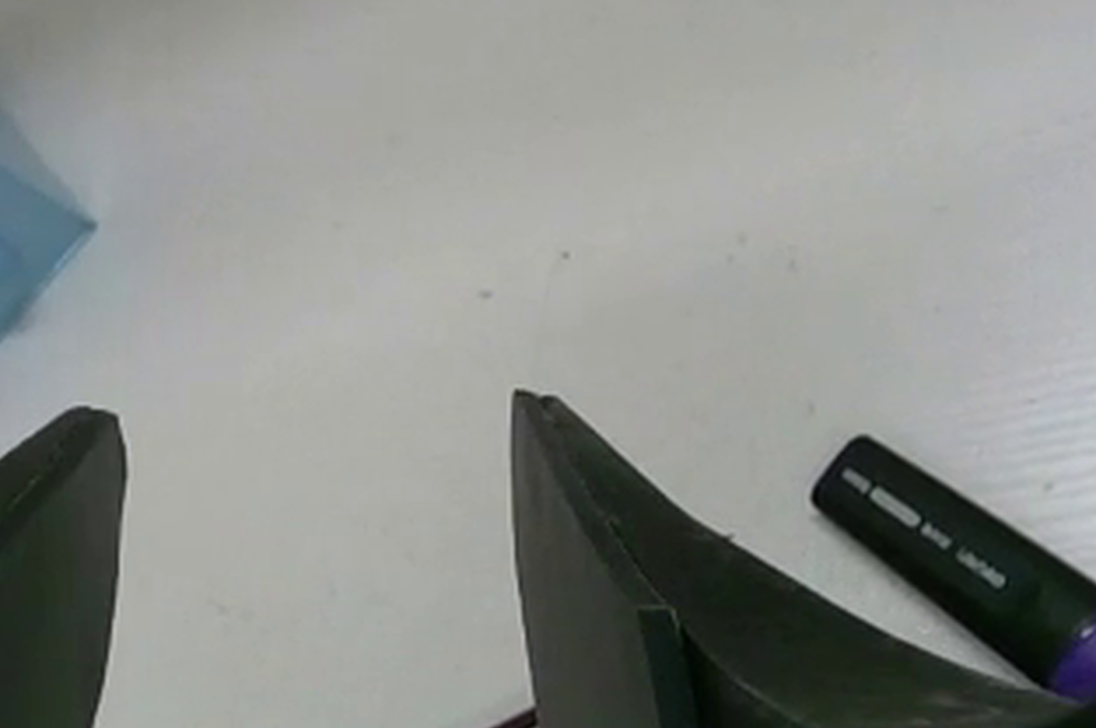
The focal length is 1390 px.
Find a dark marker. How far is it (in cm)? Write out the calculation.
Location: (1031, 607)
Edges: (971, 629), (1031, 539)
Size in pixels = sqrt((1031 - 971)^2 + (629 - 539)^2) = 108 px
Physical size ≈ 2.6 cm
Distance from the camera = focal length * physical size / size in pixels = 1390 * 2.6 / 108 = 33.5 cm
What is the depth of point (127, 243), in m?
0.572
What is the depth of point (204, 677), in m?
0.457
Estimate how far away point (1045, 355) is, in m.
0.355
